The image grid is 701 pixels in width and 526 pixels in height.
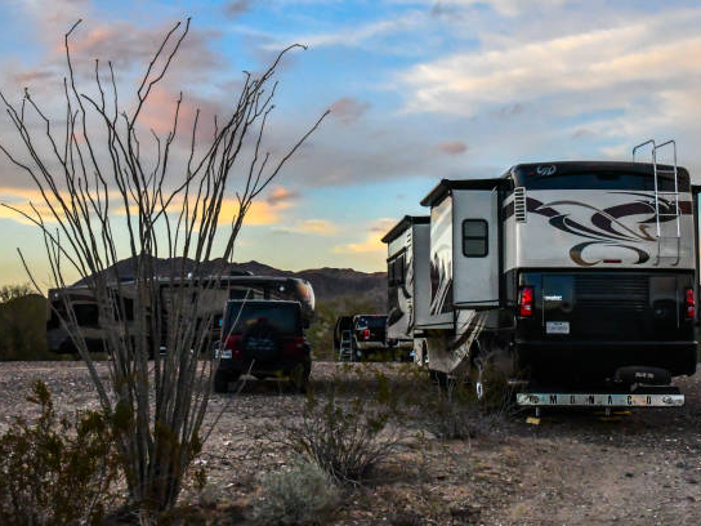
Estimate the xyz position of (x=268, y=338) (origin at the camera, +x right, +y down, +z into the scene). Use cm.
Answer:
(-145, 133, 1690)

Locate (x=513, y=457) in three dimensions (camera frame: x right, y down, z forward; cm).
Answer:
(161, 192, 945)

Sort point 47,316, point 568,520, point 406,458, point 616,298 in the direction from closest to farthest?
point 568,520
point 406,458
point 616,298
point 47,316

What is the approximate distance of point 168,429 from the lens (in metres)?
5.63

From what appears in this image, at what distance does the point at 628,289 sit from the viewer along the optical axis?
12.1 metres

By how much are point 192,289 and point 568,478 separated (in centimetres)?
448

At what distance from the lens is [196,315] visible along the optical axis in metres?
6.08

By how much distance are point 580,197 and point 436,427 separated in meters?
3.73

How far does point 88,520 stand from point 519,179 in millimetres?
7981

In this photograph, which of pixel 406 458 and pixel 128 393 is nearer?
pixel 128 393

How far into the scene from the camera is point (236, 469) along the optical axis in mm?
8341

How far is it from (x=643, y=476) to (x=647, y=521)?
5.85 ft

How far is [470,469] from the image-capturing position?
8628mm

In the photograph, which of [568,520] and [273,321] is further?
[273,321]

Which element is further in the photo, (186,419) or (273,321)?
(273,321)

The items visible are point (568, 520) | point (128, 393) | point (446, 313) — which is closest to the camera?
point (128, 393)

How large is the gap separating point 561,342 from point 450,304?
9.31 feet

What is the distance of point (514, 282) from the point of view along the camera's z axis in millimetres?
12115

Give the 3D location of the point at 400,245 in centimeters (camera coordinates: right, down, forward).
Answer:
(98, -34, 1885)

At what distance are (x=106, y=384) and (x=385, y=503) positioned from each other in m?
12.0

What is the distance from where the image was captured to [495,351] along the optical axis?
491 inches

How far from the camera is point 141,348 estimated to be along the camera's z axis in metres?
5.95

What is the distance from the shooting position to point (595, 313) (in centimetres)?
1198
